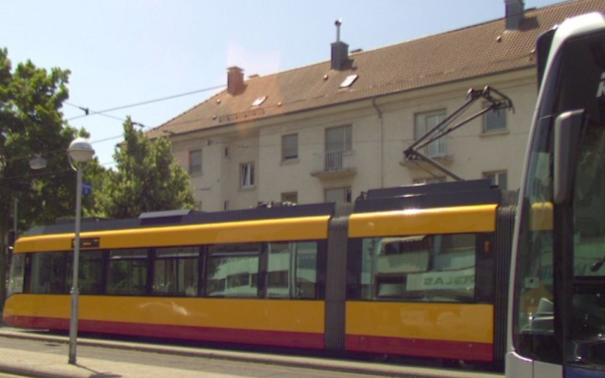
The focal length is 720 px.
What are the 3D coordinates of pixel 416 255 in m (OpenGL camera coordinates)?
(2.50, -1.46, -16.47)

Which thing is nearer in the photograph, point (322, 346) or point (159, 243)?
point (322, 346)

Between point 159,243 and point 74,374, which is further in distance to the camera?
point 159,243

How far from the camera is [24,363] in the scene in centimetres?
1129

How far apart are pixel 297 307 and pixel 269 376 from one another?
3.33 metres

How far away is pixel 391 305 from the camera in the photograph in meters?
13.9

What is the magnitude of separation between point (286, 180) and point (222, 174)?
442 cm

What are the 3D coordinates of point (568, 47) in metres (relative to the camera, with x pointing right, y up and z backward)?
(1.47, 0.75, -4.38)

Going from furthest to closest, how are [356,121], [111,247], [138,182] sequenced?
[356,121] → [138,182] → [111,247]

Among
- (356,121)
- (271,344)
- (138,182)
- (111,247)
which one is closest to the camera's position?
(271,344)

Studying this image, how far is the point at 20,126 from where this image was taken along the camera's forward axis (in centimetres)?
3002

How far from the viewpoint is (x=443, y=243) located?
1603cm

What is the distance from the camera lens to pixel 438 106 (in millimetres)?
32629

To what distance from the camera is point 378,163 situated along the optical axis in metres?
33.8

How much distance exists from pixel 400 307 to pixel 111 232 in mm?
8646

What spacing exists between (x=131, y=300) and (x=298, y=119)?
783 inches

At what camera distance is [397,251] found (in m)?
16.7

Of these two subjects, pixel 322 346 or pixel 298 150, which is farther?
pixel 298 150

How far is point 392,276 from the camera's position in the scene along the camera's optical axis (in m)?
16.7

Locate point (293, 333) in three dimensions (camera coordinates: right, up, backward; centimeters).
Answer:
(-20, -297, -1507)

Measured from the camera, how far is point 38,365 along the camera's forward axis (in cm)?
1083

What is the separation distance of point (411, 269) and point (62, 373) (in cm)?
885

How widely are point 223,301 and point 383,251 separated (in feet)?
12.6
